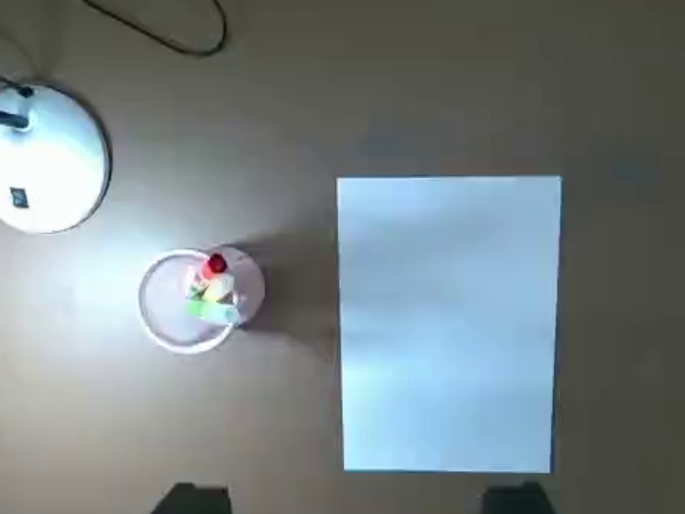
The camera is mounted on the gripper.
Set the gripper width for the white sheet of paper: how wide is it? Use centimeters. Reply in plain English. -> 21.2 cm wide.
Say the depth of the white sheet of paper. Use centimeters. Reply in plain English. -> Roughly 57.6 cm from the viewpoint.
